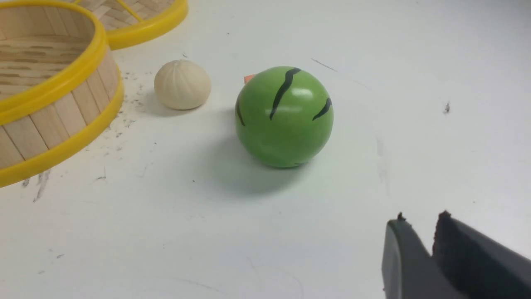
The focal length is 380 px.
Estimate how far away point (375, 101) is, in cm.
36.6
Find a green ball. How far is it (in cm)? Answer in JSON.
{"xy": [284, 110], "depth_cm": 25.6}
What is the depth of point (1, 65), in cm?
38.7
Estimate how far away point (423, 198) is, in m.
0.277
